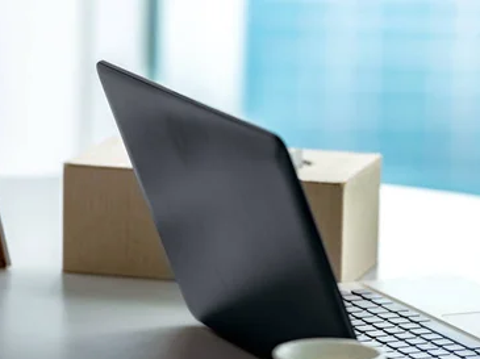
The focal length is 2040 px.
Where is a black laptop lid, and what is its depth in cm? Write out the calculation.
Position in the image: (226, 217)
Opposite edges: (103, 62), (308, 335)
Size in the image = √((308 − 103)² + (335 − 62)²) = 341 px
Actual size ≈ 29.2 cm
Depth = focal length × actual size / size in the image = 2040 × 29.2 / 341 = 174.7 cm
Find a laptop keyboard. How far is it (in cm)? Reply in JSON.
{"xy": [425, 343], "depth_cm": 180.8}
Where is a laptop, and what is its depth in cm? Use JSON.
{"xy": [295, 279], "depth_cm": 165.5}
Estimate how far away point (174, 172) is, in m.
1.82
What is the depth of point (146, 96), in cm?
180.4
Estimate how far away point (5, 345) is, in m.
1.83
